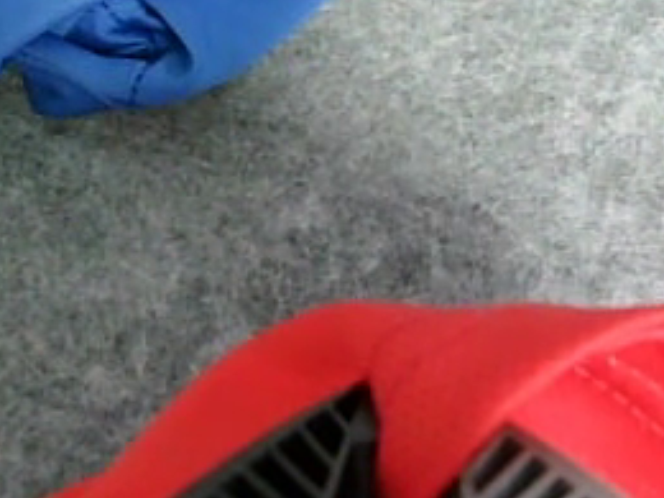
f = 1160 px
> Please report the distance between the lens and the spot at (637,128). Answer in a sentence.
The distance from the camera to the spot at (637,128) is 0.255 m.
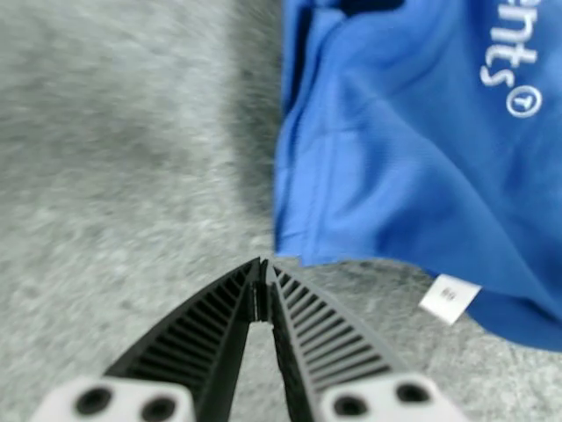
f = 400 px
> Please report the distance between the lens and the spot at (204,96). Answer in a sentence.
The distance from the camera to the spot at (204,96) is 0.173 m.
